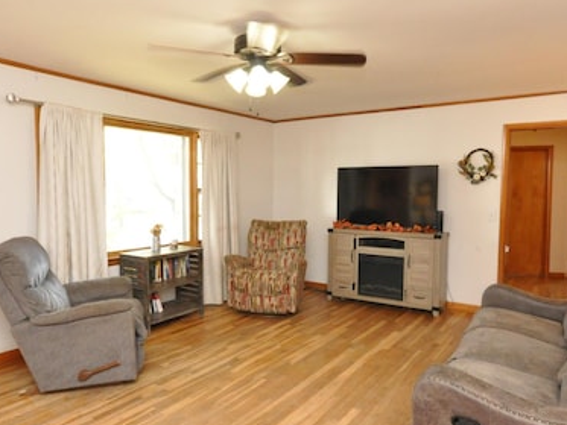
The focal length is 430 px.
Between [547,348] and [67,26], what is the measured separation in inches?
142

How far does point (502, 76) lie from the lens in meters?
3.94

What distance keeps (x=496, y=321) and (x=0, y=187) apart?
3959 millimetres

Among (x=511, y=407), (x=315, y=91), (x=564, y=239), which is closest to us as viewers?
(x=511, y=407)

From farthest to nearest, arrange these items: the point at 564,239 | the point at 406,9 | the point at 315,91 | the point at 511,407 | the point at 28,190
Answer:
the point at 564,239, the point at 315,91, the point at 28,190, the point at 406,9, the point at 511,407

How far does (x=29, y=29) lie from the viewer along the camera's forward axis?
2.83 metres

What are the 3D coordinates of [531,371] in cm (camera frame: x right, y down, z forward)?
(133, 85, 234)

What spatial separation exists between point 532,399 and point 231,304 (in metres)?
3.56

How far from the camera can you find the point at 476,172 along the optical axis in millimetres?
4993

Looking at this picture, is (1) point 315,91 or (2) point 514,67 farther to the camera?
(1) point 315,91

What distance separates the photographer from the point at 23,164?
145 inches

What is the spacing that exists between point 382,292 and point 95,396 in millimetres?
3381

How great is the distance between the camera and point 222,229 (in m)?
5.46

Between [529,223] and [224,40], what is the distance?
20.7 ft

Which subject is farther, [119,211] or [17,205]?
[119,211]

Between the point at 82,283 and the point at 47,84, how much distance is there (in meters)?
1.79

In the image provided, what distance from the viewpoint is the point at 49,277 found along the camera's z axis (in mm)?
3383

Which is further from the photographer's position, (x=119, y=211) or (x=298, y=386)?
(x=119, y=211)

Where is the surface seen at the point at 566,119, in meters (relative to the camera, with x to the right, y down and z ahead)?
(2.93, -0.97, 4.50)

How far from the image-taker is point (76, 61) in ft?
11.5

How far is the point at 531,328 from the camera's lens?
2.95 meters

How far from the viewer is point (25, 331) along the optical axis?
115 inches

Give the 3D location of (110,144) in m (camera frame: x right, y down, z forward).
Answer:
(-1.81, -0.71, 4.51)
